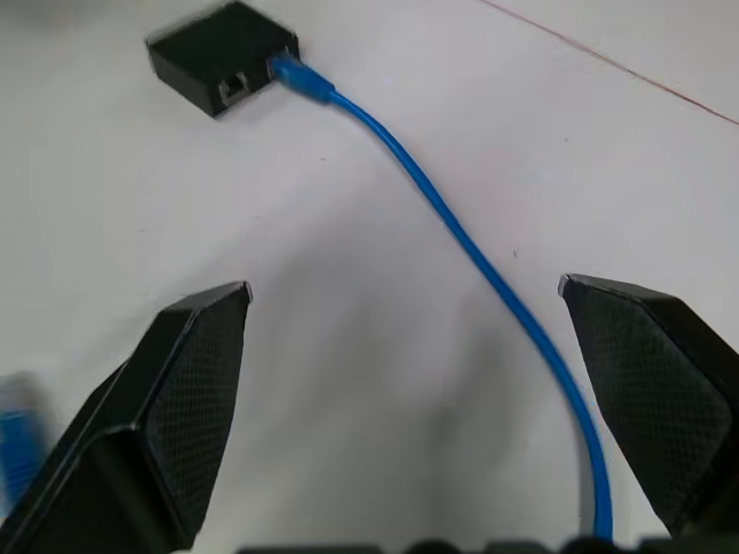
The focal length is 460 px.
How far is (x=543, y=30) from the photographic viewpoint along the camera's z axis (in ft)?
0.858

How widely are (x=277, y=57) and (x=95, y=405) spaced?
19.6cm

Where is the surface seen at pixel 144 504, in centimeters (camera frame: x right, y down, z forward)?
(-3.0, 3.1, 6.2)

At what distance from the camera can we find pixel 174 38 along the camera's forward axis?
8.25 inches

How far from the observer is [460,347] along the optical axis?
0.511ft

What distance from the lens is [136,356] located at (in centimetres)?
6.7

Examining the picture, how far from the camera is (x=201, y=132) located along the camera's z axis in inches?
8.00

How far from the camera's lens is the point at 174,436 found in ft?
0.210

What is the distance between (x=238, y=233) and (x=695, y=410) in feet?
0.497

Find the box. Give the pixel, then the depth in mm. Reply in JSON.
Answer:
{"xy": [226, 58], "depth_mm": 205}

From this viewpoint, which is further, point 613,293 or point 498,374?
point 498,374

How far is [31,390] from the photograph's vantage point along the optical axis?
145 millimetres

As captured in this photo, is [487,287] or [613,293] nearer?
[613,293]

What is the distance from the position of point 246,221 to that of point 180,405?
0.122 m

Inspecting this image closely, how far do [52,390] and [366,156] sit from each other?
5.74 inches

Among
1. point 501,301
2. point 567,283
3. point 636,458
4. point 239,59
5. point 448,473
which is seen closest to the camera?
point 636,458

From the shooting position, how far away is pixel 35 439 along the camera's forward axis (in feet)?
0.442

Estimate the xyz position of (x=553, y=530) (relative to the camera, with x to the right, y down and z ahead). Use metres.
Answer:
(0.054, 0.073, 0.129)

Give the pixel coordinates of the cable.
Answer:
(462,242)
